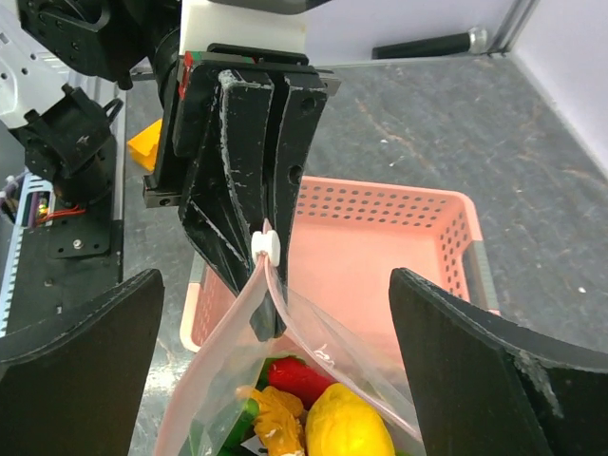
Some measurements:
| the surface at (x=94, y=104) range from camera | 42.8 cm. |
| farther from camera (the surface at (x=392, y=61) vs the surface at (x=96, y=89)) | The surface at (x=392, y=61). |
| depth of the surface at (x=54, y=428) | 7.5 cm. |
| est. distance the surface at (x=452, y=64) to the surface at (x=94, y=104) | 62.4 cm. |
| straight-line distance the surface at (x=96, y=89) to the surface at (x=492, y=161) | 61.5 cm. |
